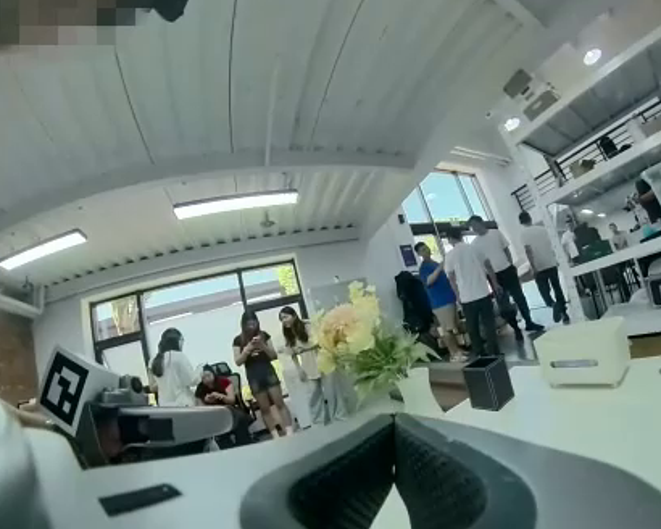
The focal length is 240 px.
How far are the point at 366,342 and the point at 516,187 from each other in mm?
7971

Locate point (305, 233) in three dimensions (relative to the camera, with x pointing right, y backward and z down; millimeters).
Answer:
(-401, -3966, -500)

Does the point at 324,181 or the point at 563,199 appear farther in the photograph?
the point at 324,181

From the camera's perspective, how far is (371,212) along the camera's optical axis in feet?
12.122

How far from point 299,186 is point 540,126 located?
247.0cm

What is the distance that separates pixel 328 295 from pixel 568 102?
319.9 centimetres

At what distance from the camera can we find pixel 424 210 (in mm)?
5013

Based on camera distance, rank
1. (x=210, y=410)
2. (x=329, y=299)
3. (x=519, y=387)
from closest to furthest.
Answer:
(x=210, y=410), (x=519, y=387), (x=329, y=299)

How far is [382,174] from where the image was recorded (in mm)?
3022

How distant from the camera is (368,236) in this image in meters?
4.054

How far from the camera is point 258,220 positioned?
339.4 centimetres

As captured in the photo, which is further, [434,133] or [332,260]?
[332,260]

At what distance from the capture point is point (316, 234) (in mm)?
4001

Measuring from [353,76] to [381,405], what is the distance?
134.33 inches

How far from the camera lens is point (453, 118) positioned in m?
2.002

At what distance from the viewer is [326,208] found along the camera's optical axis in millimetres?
3540

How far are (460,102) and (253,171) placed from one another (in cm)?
199.4

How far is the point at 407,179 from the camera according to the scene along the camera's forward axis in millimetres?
2817

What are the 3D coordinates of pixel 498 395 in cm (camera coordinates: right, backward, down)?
(38.9, -42.8, 31.1)

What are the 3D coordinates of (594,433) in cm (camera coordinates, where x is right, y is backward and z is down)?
(40.9, -18.2, 26.7)

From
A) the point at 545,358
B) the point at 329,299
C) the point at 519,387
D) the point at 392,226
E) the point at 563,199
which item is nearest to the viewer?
the point at 545,358

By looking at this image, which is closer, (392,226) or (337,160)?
(337,160)

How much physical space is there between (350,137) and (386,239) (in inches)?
89.81
